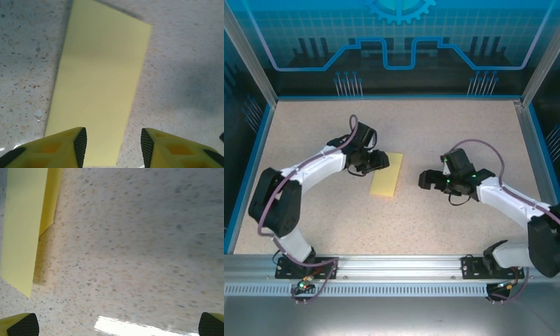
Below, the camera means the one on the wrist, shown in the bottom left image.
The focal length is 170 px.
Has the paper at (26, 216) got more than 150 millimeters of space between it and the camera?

Yes.

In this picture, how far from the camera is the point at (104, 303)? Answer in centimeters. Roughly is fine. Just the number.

18

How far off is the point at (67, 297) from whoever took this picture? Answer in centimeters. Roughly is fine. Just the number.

21

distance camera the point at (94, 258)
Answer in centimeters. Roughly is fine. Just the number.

19

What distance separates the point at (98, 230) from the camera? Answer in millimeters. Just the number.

185

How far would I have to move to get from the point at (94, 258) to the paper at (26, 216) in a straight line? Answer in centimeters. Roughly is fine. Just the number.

12

